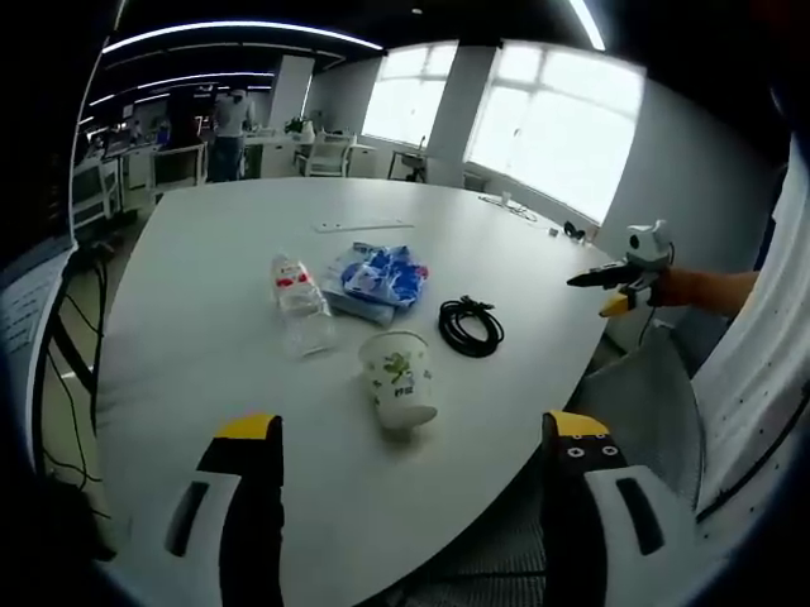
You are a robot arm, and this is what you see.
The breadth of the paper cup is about 62 mm.
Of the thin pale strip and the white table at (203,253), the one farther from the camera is the thin pale strip.
